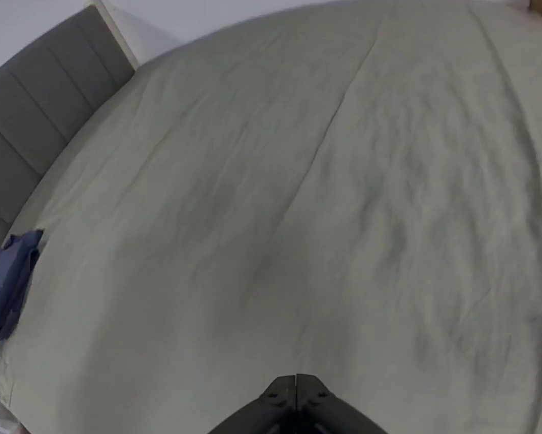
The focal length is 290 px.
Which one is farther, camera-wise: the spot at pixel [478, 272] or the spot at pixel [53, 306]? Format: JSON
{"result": "spot at pixel [53, 306]"}
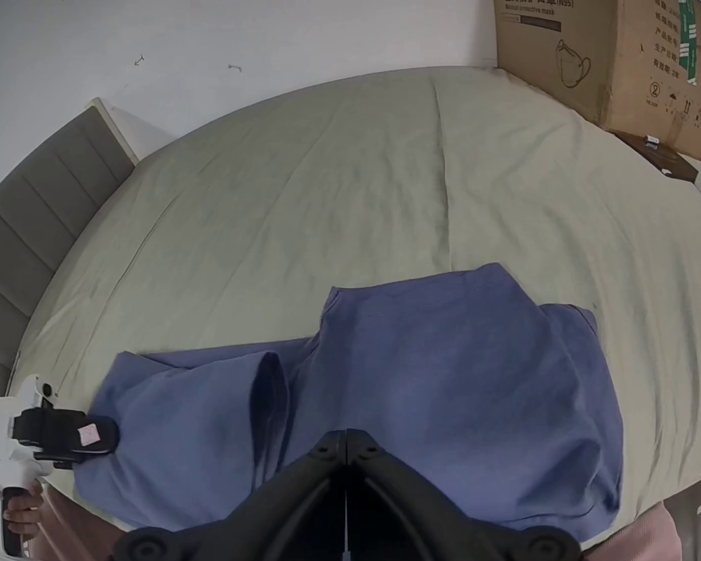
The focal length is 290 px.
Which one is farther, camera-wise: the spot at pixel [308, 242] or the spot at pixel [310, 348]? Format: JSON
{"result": "spot at pixel [308, 242]"}
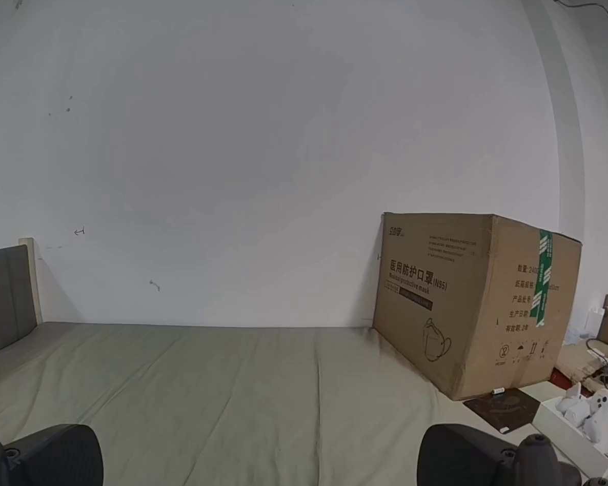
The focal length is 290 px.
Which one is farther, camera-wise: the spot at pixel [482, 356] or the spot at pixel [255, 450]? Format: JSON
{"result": "spot at pixel [482, 356]"}
